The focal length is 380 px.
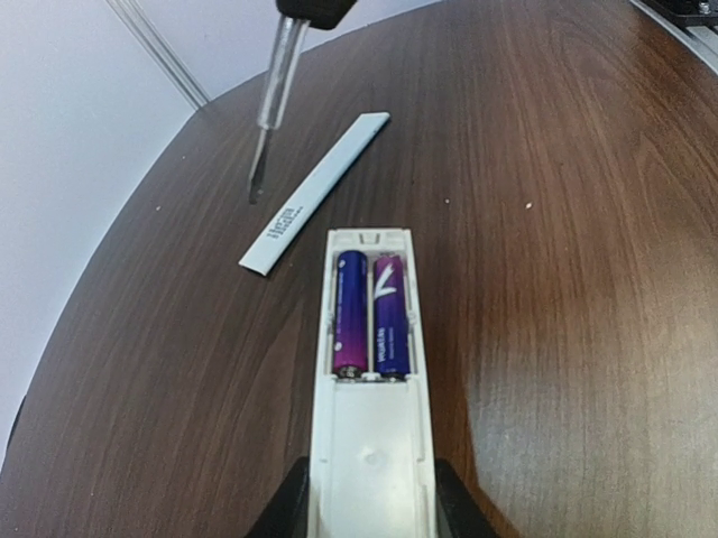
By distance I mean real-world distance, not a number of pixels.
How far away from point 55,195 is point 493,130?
22.56 inches

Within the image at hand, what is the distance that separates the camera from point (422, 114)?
0.811 ft

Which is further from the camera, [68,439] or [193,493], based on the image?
[68,439]

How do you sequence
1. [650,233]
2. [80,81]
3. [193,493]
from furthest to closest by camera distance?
[80,81], [193,493], [650,233]

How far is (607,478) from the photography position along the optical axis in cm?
8.9

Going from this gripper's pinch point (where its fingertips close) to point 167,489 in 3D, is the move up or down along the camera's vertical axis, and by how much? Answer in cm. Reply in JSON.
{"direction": "down", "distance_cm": 5.7}

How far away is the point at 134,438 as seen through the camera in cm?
19.1

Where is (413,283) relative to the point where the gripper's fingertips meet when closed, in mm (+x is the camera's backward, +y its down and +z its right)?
(-23, -52, 13)

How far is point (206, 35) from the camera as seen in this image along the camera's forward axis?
1.848 feet

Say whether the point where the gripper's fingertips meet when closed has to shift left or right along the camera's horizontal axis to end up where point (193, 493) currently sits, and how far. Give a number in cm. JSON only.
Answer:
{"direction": "left", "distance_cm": 8.6}

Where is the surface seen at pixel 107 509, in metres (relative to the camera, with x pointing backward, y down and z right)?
(-0.167, 0.143, -0.163)

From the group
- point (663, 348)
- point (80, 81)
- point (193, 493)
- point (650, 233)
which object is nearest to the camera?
point (663, 348)

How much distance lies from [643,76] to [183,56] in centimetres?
76.5

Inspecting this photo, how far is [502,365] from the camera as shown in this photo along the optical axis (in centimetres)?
12.7

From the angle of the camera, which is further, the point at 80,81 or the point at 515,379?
the point at 80,81

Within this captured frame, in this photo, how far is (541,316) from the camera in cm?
13.1

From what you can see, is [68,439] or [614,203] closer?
[614,203]

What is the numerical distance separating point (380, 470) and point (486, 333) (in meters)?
0.076

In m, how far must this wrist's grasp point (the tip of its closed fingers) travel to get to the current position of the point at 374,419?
0.020

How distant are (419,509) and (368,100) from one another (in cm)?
30.5

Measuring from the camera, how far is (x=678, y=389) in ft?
0.300

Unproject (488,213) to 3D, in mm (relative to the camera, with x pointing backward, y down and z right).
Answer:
(-170, -31, 57)

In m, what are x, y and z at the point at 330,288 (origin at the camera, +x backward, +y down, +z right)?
(-0.119, 0.003, -0.012)

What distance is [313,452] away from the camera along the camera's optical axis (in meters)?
0.082

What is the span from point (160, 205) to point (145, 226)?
1.28 inches

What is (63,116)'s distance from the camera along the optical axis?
1.378ft

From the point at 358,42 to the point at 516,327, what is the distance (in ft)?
1.481
